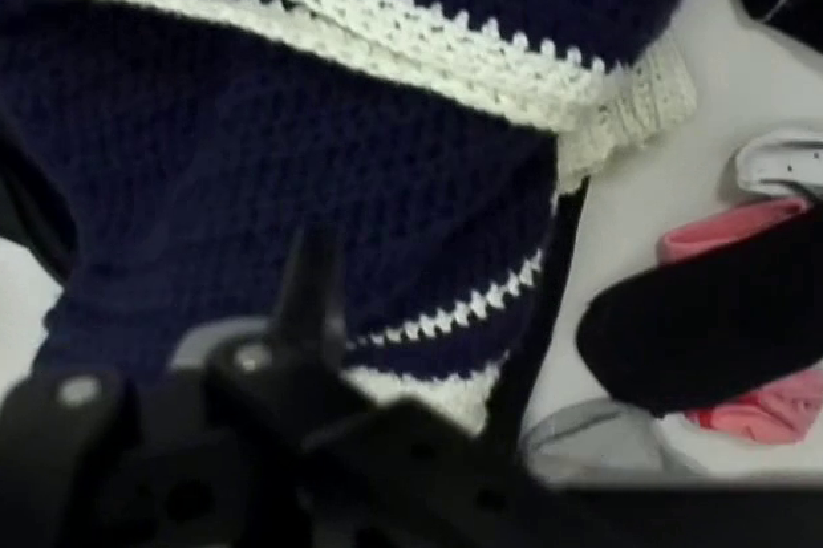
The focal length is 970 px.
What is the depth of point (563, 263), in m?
0.451
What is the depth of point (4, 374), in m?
0.480
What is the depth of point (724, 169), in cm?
43.8
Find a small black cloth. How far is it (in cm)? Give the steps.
Position in the image: (713, 324)
Edge pixels: (746, 239), (799, 369)
Apparent span = √((799 − 746)² + (369 − 239)²) = 140 px
Real span ≈ 6.6 cm
Depth = focal length × real span ÷ apparent span = 970 × 6.6 ÷ 140 = 45.7 cm
